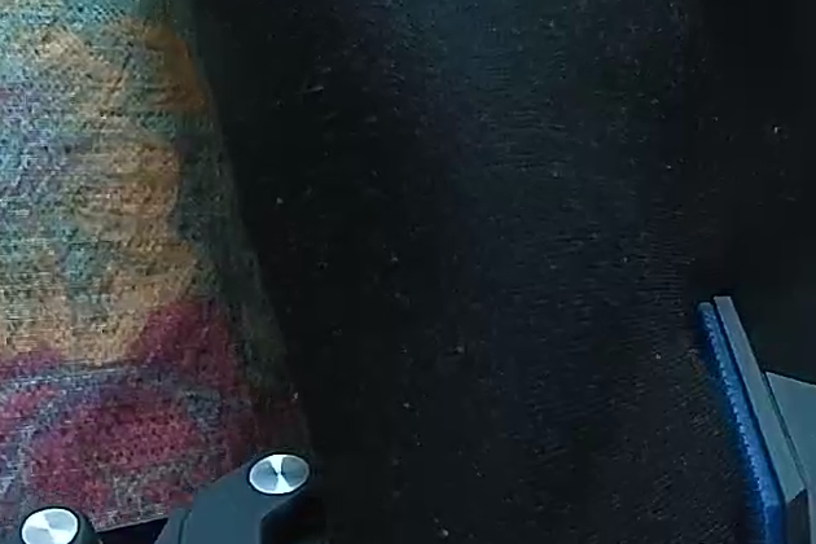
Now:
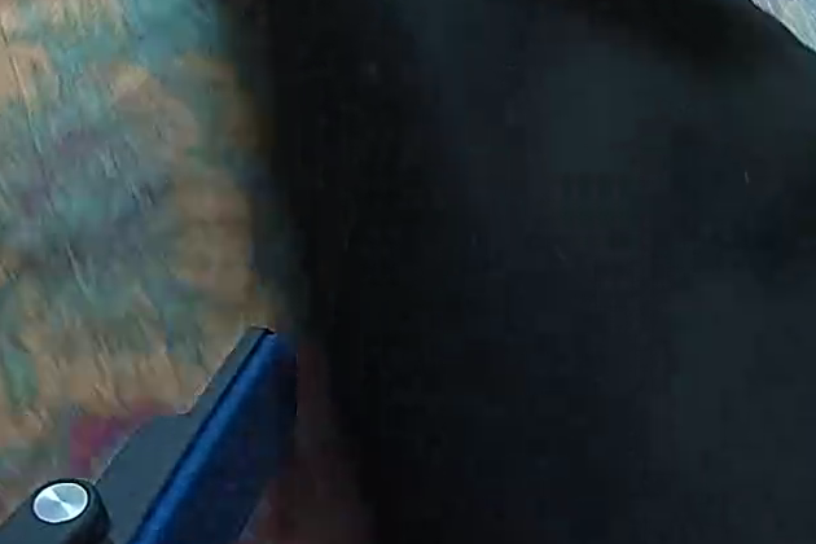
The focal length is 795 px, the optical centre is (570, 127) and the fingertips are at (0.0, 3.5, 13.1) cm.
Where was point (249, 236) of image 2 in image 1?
[175, 193]
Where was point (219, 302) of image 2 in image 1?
[130, 256]
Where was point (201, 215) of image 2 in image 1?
[120, 171]
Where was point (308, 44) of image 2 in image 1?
out of view
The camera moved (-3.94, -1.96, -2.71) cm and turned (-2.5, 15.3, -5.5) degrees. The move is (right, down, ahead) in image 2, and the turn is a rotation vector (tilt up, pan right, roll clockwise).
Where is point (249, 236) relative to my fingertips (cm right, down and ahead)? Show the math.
Match in image 1: (175, 193)
Lens distortion: significant, but it mostly cancels in the depth
With the camera's turn undone = (175, 193) rotated by (2.5, -15.3, 5.5) degrees = (-141, 110)
Disparity in x = -141 - 249 = -390 px
Pixels from centre = -141 - 570 = -711 px
Depth = (focal length * move right - pixels from centre * move ahead) / disparity = (795 * (-3.94) - (-711) * (-2.71)) / (-390) = (-3132.3 - 1926.81) / (-390) = -5059.11 / (-390) = 13.0 cm
Right of the camera ≈ -5.6 cm
Down from the camera ≈ 1.9 cm
From the fingertips = (right, down, depth) - fingertips = (-5.6, 1.9, 13.0) - (0.0, 3.5, 13.1) = (-5.6, -1.6, -0.1) cm
Is that point where the fingertips would close? no
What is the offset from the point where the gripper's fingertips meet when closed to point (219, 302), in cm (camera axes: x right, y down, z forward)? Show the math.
Match in image 1: (130, 256)
Lens distortion: too large to triangulate
Depth ≈ 11.3 cm
Right of the camera ≈ -5.5 cm
Down from the camera ≈ 2.7 cm
From the fingertips = (right, down, depth) - fingertips = (-5.5, 2.7, 11.3) - (0.0, 3.5, 13.1) = (-5.5, -0.8, -1.8) cm
Is that point where the fingertips would close? no
